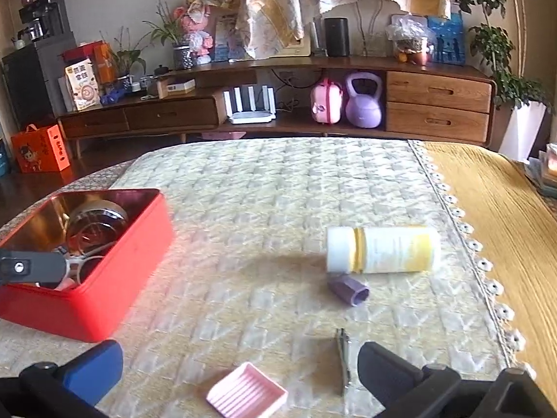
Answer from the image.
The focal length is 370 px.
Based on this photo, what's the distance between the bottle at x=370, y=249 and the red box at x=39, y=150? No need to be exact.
I'd say 244 centimetres.

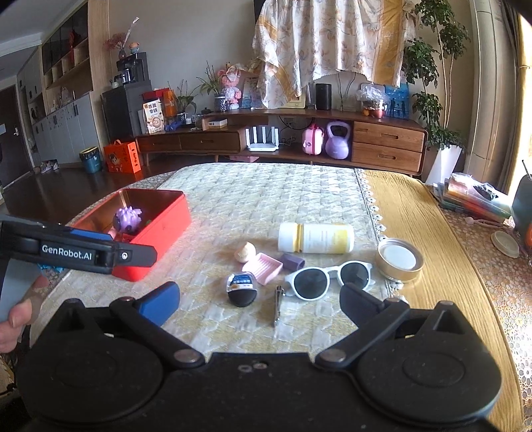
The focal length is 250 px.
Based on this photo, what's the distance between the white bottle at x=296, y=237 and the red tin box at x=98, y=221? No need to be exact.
I'd say 40 centimetres.

